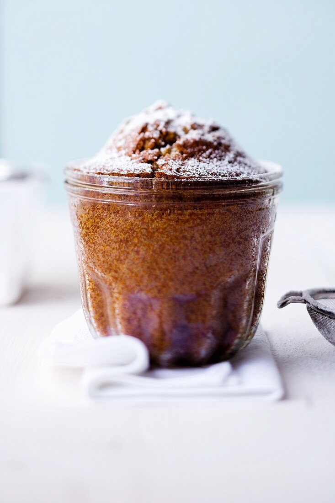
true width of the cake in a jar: 92 millimetres
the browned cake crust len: 92 millimetres
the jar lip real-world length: 97 millimetres
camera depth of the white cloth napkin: 363 millimetres
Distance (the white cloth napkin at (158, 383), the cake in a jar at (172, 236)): 66 millimetres
